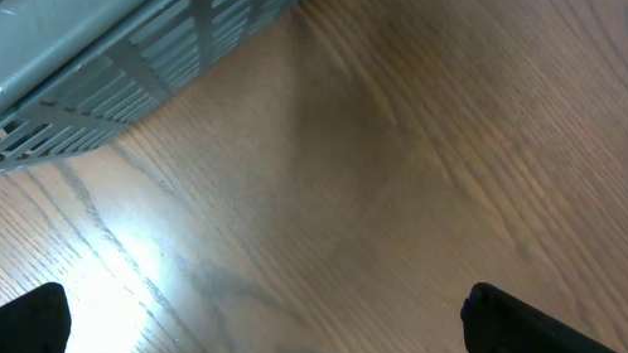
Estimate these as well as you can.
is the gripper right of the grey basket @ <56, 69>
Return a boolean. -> True
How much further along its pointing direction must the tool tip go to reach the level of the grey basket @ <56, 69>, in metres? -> About 0.044 metres.
